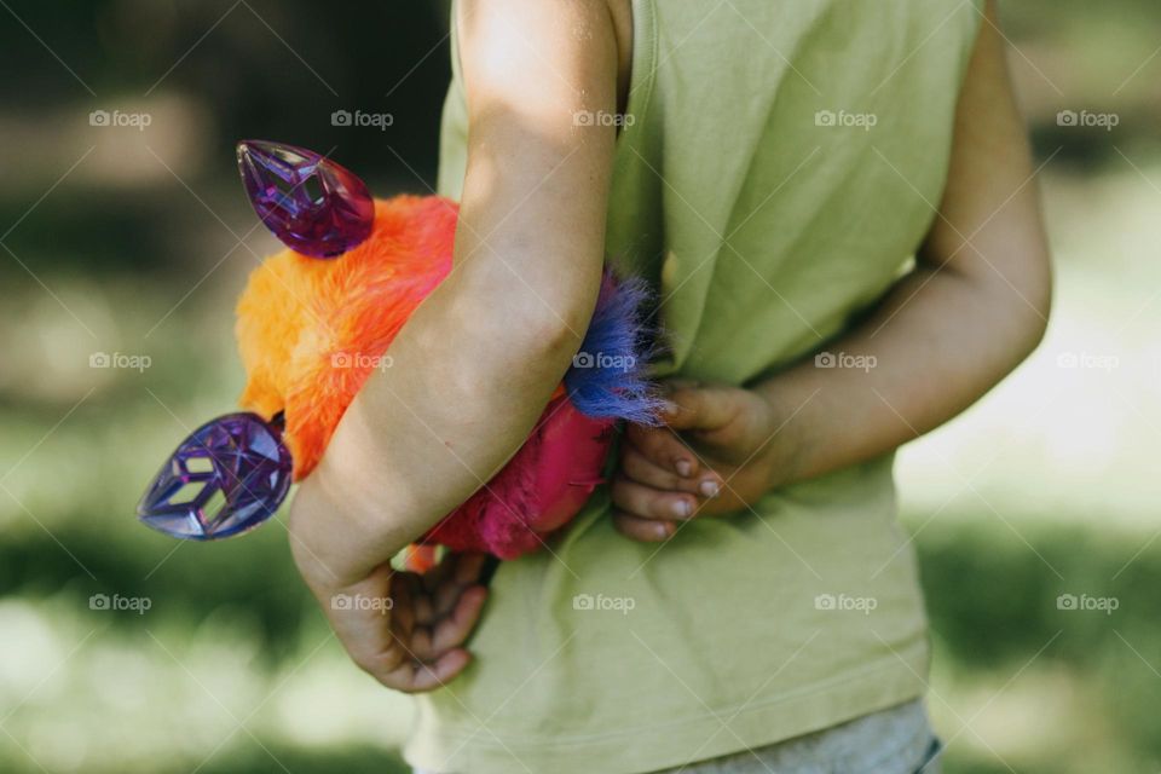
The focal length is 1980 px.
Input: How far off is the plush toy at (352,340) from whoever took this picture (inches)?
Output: approx. 32.3 inches
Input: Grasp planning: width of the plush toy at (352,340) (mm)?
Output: approx. 151 millimetres
